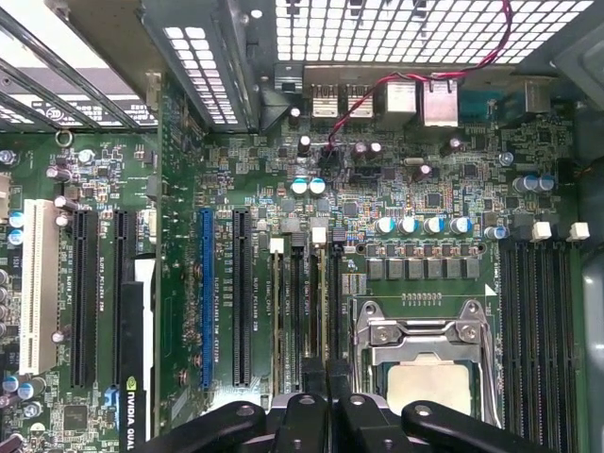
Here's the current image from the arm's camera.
At what distance from the camera does the surface at 461,166 appear? Use metres. Just the number. -> 0.21
Which one is closer up, the surface at 57,344 or the surface at 69,90? -> surface at 69,90
How long would a straight line from the surface at 57,344 to the surface at 49,120 be? Use metres. Just the number. -> 0.11
